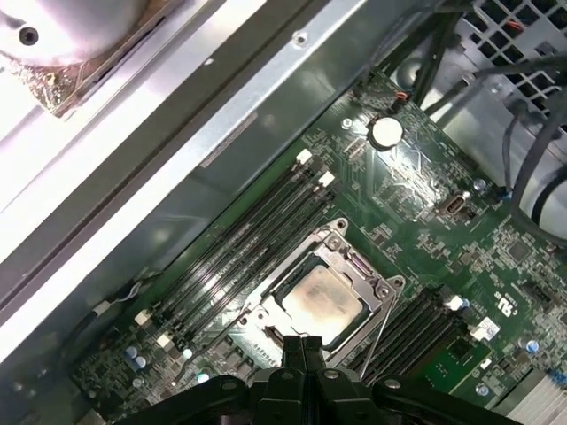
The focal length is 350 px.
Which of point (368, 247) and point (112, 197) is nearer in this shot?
point (112, 197)

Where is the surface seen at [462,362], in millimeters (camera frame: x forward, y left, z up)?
(213, -111, -89)

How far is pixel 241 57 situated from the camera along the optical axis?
9.3 centimetres

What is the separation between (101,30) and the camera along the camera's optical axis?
0.24 metres

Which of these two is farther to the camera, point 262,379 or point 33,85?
point 33,85

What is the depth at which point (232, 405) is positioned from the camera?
0.11 m

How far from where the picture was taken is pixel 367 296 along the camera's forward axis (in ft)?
0.77

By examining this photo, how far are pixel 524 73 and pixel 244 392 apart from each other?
10.26 inches

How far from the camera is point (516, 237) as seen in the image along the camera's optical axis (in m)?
0.24

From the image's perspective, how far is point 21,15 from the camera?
21.7 cm

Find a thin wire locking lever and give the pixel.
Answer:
[380,332]

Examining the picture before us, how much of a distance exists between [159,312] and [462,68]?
0.917 feet

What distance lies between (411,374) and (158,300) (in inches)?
7.00

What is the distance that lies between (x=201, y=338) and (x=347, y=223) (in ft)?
0.42

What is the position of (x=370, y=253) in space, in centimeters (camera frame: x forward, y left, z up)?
(24.1, -6.1, -2.5)

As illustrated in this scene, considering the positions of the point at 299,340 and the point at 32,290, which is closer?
the point at 32,290

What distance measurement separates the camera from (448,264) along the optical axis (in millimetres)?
240

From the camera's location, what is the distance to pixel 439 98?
0.849 ft

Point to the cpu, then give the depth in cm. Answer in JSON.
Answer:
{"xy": [323, 297], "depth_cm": 23.2}
